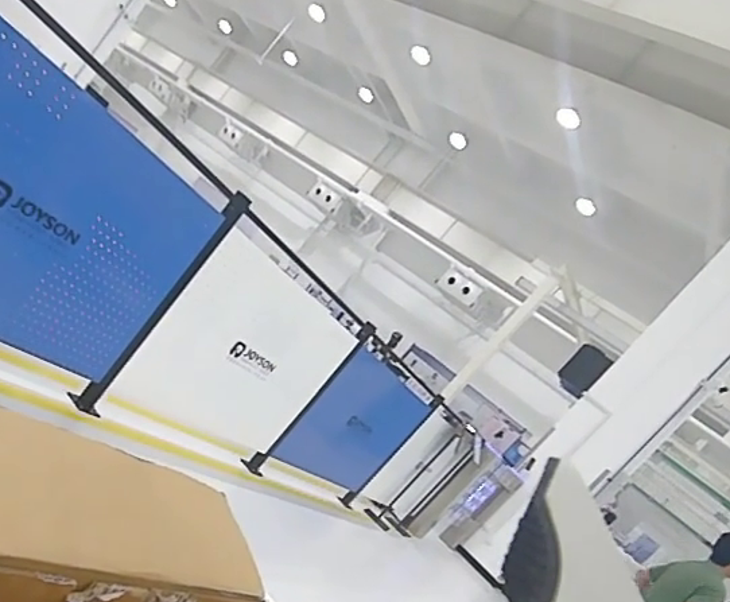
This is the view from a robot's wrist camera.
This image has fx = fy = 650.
Are the camera and pixel (341, 208) separated by more than 21 m? (yes/no)
No.
Need to know the nearer one: pixel (288, 595) or pixel (501, 247).
Pixel (288, 595).
How far does the camera sit from pixel (529, 47)?
9.30 m.
What's the depth of pixel (329, 509) in this frame?
4.51 m.
distance camera pixel (228, 450)
3.58 m.
